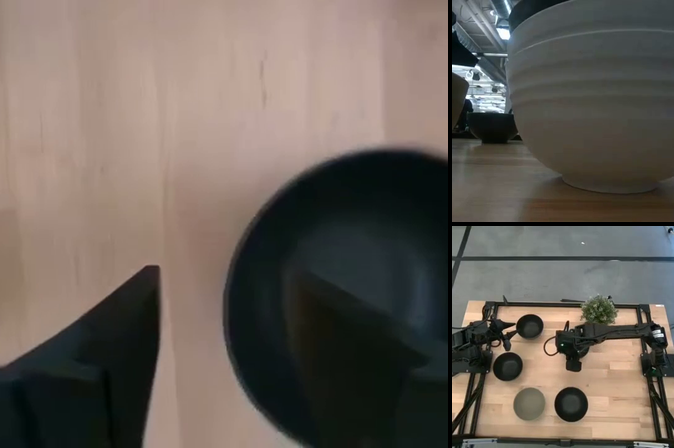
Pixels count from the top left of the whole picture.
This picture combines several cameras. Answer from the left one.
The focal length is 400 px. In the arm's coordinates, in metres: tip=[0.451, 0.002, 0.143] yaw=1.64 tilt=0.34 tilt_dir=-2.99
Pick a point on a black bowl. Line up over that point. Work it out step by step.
Black bowl: at (397, 280)
Where the gripper would land: (200, 247)
Gap right in the image ≈ 0.122 m
Gap up in the image ≈ -0.019 m
Image right, in the arm's axes = (cos(yaw), sin(yaw)) = (cos(1.64), sin(1.64)) = (-0.069, 0.998)
Image up, in the arm's axes = (-sin(yaw), cos(yaw)) = (-0.998, -0.069)
Move = gap right × image right + gap up × image up = 0.122 × (-0.069, 0.998) + (-0.019) × (-0.998, -0.069) = (0.011, 0.123) m
New position = tip + move = (0.451, 0.002) + (0.011, 0.123) = (0.462, 0.125) m
Length of the move = √(0.011² + 0.123²) = 0.123 m
Lined up already (within 0.02 m)? 0.123 ≥ 0.02, so no
